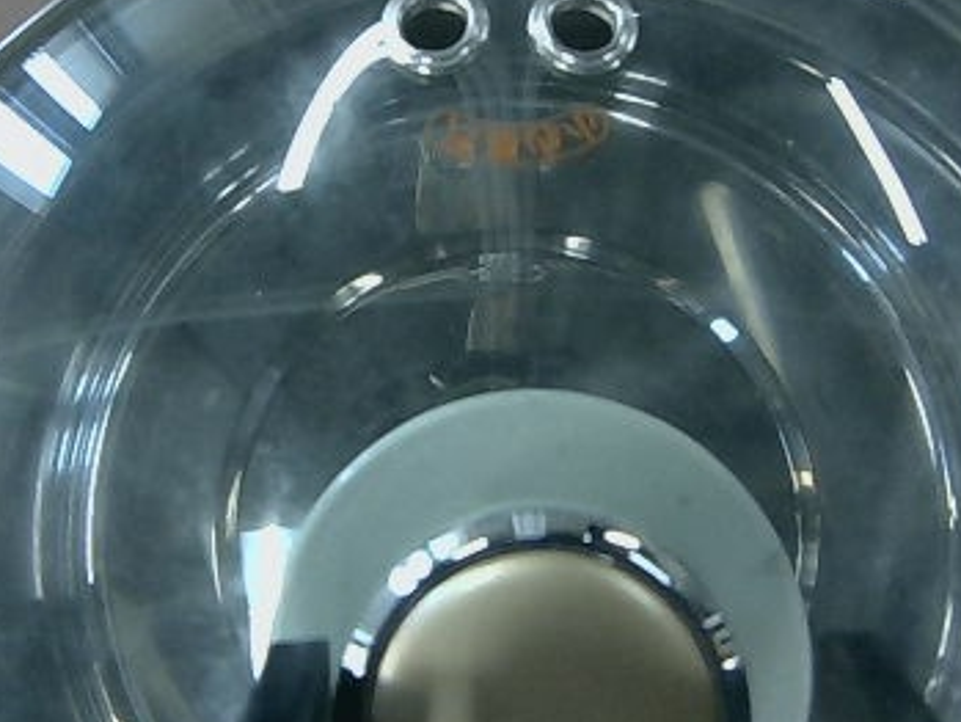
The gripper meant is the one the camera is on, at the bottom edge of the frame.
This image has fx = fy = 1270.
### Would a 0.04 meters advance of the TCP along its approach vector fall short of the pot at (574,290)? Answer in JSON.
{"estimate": true}

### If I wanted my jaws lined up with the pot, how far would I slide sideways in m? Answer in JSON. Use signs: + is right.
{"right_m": 0.005}

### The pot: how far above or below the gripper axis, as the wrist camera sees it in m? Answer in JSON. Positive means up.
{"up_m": 0.043}

